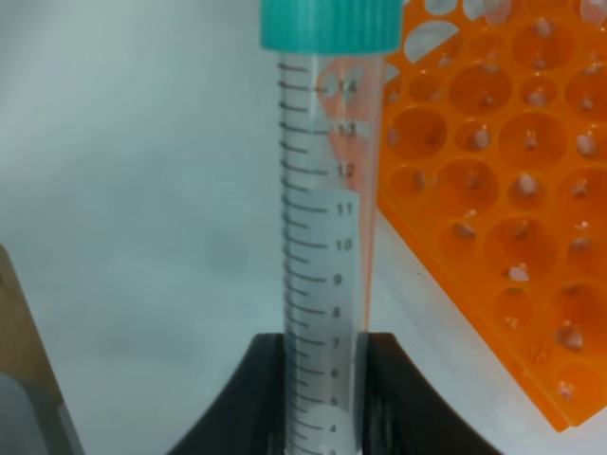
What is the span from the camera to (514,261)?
249mm

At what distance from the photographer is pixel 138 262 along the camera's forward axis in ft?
1.177

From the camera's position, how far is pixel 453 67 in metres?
0.282

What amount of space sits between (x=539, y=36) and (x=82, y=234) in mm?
290

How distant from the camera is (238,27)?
0.392 meters

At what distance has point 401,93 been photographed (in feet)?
0.943

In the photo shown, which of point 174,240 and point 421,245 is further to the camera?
point 174,240

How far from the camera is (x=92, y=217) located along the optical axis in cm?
37.9

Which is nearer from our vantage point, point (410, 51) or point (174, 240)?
point (410, 51)

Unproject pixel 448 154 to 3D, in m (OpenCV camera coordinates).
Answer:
(0.065, -0.034, 0.264)

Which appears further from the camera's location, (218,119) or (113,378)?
(218,119)

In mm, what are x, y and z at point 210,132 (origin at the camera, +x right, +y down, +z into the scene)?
(-62, -63, 376)

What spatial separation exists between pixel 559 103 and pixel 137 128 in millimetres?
263

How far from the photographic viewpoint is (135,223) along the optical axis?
1.210 feet

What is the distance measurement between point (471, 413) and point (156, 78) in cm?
29.2

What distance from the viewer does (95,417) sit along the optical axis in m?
0.087

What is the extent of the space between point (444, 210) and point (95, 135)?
0.257 metres

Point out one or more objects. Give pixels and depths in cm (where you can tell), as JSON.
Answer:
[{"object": "tube", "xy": [327, 238]}, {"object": "rack", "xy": [493, 209], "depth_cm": 25.0}]
